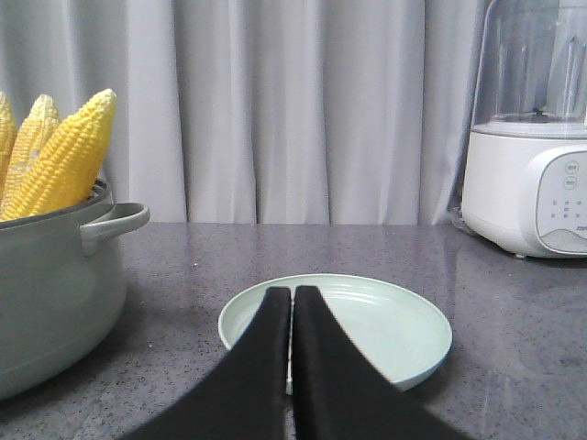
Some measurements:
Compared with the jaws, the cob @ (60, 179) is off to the left.
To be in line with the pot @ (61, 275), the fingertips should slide one hundred sixty-three millimetres left.
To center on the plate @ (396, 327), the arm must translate right.
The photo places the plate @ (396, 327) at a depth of four hundred fifteen millimetres.
